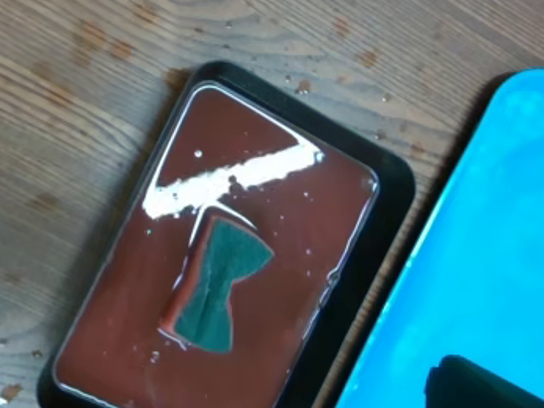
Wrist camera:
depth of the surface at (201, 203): 38 cm
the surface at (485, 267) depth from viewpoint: 46 cm
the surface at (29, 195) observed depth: 34 cm
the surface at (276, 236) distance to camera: 40 cm
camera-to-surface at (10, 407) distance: 35 cm
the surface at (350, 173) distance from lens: 42 cm
